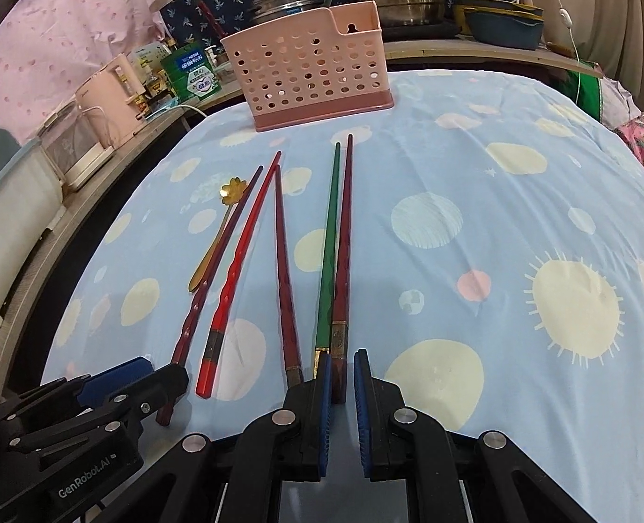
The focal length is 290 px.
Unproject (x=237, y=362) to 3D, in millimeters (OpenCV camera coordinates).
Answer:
(-46, 54, 146)

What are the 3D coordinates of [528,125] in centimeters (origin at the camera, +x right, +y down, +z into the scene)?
(21.4, -15.3, 22.6)

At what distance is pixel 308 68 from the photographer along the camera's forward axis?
0.288 metres

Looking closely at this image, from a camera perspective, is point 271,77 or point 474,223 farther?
point 271,77

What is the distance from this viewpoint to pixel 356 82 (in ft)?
0.986

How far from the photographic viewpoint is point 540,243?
5.40 inches

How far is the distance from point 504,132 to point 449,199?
134mm

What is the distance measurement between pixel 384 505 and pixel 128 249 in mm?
321

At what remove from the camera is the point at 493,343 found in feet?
0.372

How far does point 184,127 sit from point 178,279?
25.62 inches

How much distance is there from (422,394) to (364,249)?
0.090 meters

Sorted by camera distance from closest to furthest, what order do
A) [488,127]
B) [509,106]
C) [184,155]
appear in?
1. [488,127]
2. [509,106]
3. [184,155]

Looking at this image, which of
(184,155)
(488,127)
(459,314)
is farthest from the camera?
(184,155)

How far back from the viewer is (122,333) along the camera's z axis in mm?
189

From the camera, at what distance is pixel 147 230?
27.5 centimetres

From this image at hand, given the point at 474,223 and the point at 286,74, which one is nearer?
the point at 474,223

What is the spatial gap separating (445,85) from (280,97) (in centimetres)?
23.5

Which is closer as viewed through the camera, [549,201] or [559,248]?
[559,248]

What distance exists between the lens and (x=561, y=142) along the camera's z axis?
0.197 meters

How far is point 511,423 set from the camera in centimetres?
8.8

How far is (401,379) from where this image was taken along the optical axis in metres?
0.117

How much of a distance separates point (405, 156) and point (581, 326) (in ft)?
0.598

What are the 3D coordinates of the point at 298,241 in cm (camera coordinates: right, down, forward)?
(-1.6, -1.3, 19.2)
